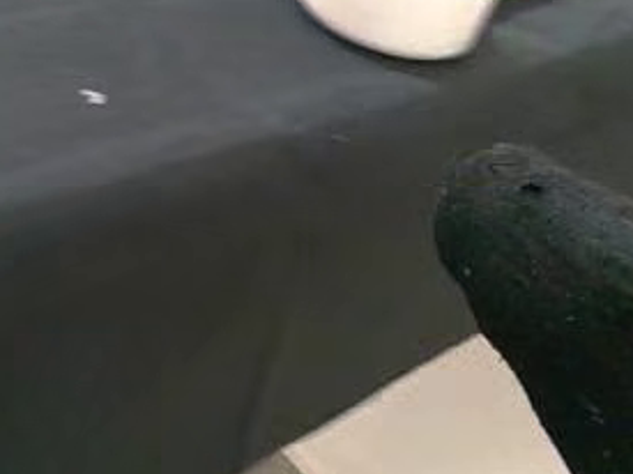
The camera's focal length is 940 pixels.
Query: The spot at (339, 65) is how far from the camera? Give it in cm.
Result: 24.4 cm
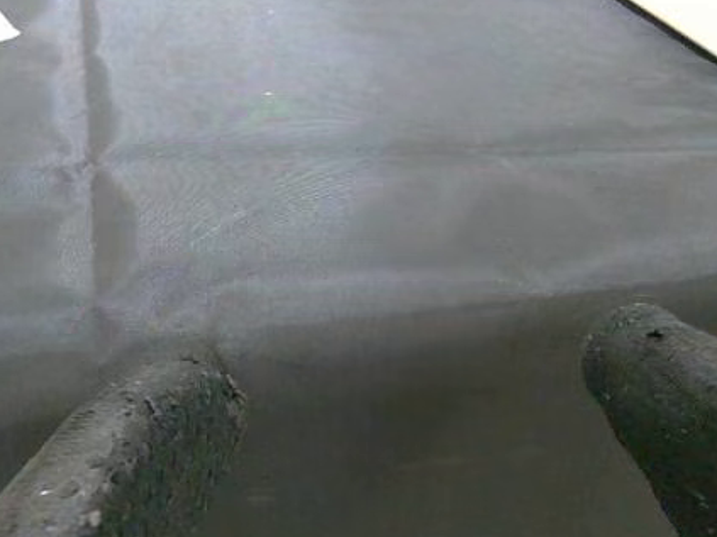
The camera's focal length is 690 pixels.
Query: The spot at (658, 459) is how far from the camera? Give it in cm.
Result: 8.2 cm
